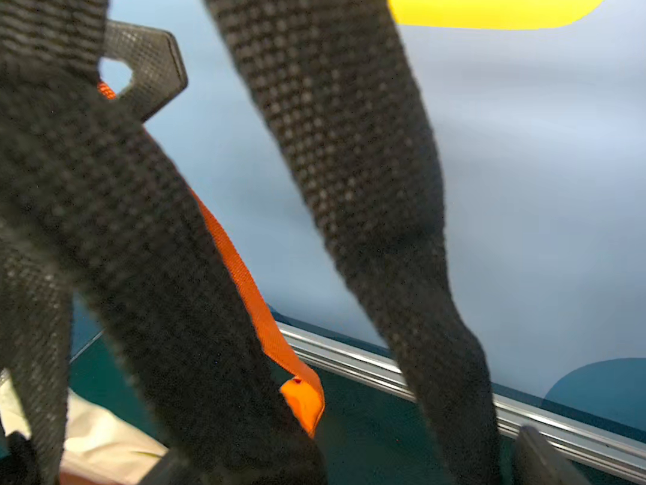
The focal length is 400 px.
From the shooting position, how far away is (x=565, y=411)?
0.505m

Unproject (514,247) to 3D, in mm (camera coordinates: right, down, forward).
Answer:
(207, 4, 424)

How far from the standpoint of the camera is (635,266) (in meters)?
0.375

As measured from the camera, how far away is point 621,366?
1.427 feet

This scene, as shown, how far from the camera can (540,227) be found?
0.400 metres

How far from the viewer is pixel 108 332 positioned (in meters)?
0.056

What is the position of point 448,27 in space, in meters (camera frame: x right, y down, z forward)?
(0.112, -0.178, 0.347)

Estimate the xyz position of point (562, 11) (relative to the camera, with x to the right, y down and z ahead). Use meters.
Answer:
(0.189, -0.170, 0.304)

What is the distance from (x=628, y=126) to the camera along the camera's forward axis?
322mm

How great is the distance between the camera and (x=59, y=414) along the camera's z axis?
0.100 m

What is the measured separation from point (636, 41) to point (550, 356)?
1.073ft

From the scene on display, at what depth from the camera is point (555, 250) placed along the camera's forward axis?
40.4 centimetres

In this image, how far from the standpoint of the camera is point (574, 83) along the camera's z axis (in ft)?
1.065
